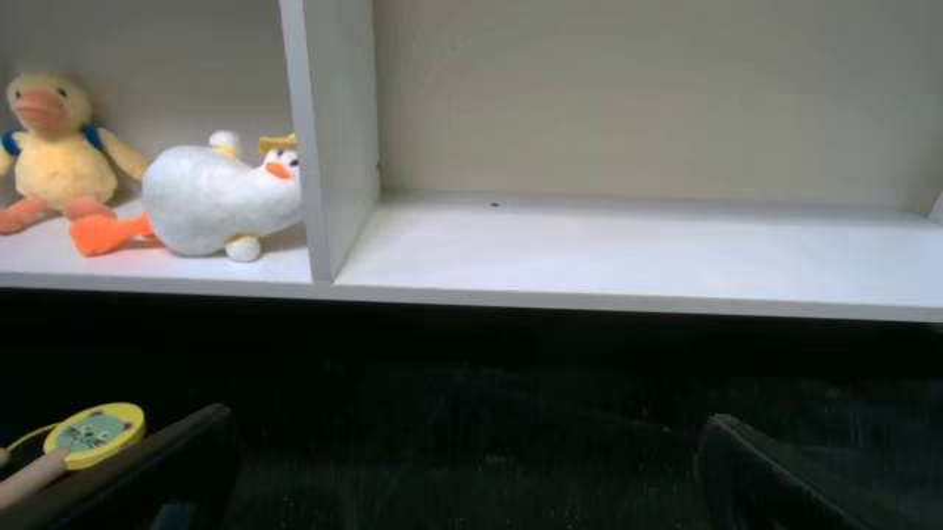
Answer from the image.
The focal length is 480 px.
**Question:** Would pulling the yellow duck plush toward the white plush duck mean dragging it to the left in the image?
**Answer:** no

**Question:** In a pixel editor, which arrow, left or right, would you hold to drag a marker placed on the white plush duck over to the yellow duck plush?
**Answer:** left

